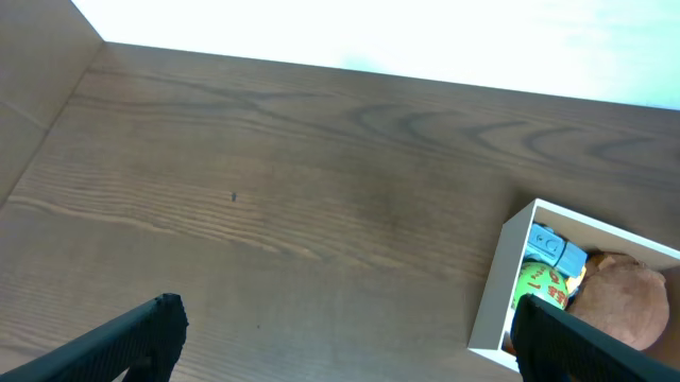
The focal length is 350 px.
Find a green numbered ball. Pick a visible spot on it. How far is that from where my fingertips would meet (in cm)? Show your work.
Where the fingertips would meet: at (339, 313), depth ≈ 9.5 cm
Green numbered ball: at (542, 282), depth ≈ 38.7 cm
Forward = object depth − fingertip depth = 38.7 − 9.5 = 29.2 cm
Right of the fingertips ≈ 22.6 cm
Down from the fingertips ≈ 7.0 cm
Total distance = √(forward² + right² + down²) = √(29.2² + 22.6² + 7.0²) = 37.6 cm
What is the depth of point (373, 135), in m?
0.577
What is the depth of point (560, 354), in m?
0.077
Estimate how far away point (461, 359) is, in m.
0.439
